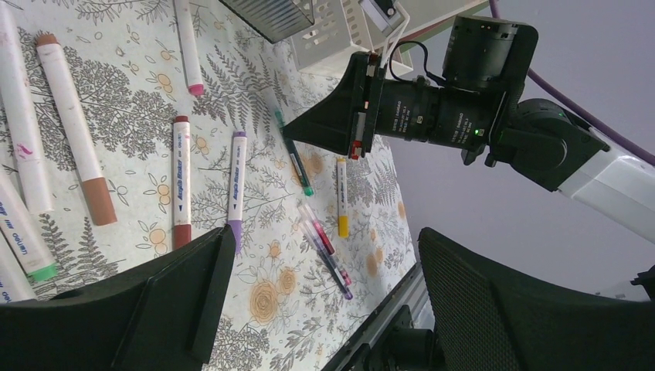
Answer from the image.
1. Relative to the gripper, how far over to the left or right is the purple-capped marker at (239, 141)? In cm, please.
left: 8.8 centimeters
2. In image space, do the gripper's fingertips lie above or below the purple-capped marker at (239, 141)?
below
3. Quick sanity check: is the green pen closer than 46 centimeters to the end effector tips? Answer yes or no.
yes
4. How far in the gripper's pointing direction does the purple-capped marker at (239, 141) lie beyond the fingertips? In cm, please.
about 16.9 centimeters
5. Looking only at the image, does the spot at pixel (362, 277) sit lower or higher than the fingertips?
lower
